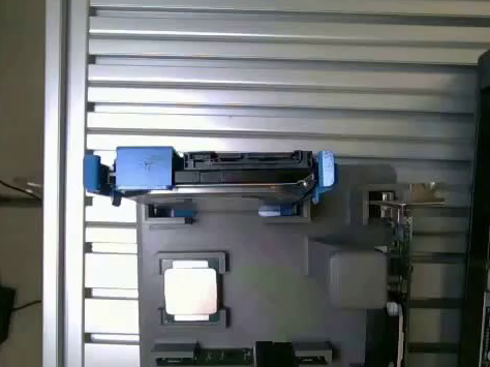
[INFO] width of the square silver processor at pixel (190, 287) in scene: 43 millimeters.
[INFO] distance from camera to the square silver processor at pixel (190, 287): 329 millimeters.
